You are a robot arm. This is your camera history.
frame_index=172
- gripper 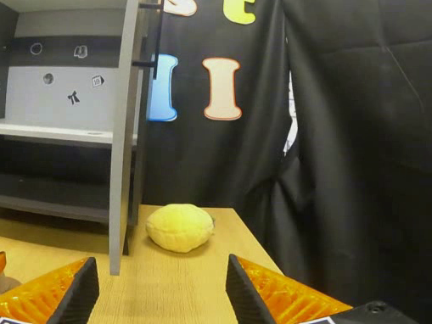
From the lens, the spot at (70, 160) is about 0.807 m away.
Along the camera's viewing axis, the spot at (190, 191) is 1.143 m out.
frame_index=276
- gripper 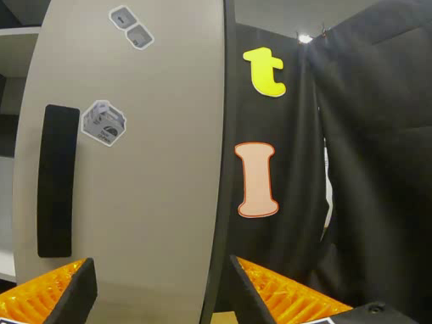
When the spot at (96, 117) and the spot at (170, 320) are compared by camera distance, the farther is the spot at (170, 320).
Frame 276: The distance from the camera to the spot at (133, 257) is 0.307 m.
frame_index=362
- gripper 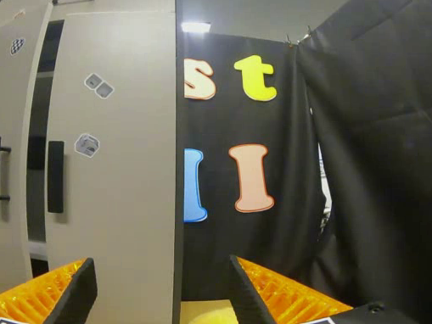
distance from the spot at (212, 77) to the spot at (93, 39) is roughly 0.684 m
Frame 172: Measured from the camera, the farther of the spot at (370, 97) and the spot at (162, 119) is the spot at (162, 119).
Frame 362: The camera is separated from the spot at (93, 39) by 0.447 m.
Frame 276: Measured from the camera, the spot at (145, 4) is 0.310 m away.
